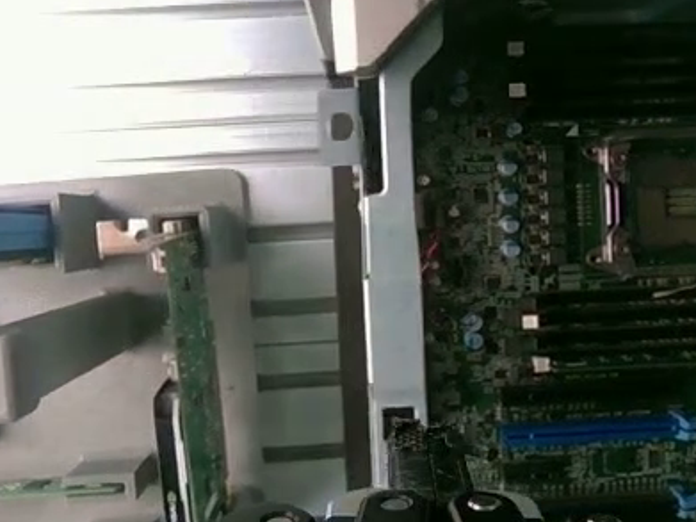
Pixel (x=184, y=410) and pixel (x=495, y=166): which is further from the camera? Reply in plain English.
Checking pixel (x=184, y=410) against pixel (x=495, y=166), the farther from the camera turns out to be pixel (x=495, y=166).

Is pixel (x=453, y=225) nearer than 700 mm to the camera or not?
Yes.

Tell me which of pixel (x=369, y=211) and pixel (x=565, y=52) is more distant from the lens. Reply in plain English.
Given pixel (x=369, y=211) and pixel (x=565, y=52), the farther one from the lens is pixel (x=565, y=52).

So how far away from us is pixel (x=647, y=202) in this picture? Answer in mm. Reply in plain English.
Pixel (x=647, y=202) lies at roughly 349 mm from the camera.

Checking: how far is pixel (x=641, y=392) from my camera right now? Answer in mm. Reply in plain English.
Measured from the camera, pixel (x=641, y=392) is 357 mm away.

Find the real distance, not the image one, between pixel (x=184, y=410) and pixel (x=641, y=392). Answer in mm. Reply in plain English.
Taking depth into account, pixel (x=184, y=410) and pixel (x=641, y=392) are 228 mm apart.

